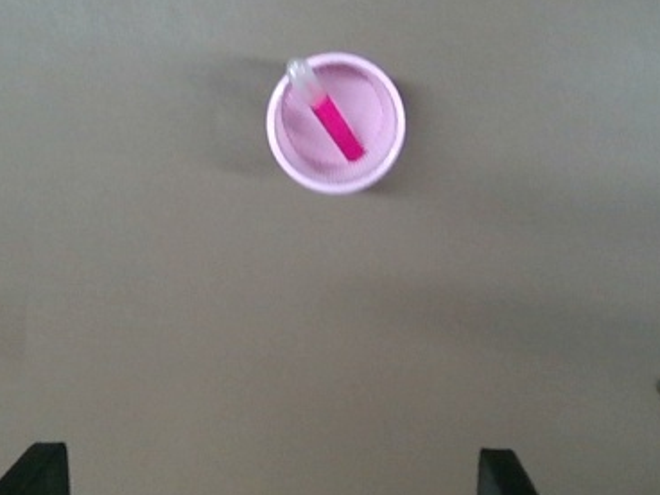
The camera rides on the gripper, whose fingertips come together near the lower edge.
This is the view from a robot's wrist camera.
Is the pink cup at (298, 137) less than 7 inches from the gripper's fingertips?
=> No
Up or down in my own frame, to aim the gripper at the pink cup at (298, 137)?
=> In the gripper frame, pointing straight at the pink cup at (298, 137) requires the gripper to move up.
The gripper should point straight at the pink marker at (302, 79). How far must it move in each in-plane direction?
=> The offset is 0.0 inches right and 5.1 inches up.
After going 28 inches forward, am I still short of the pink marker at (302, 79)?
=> No
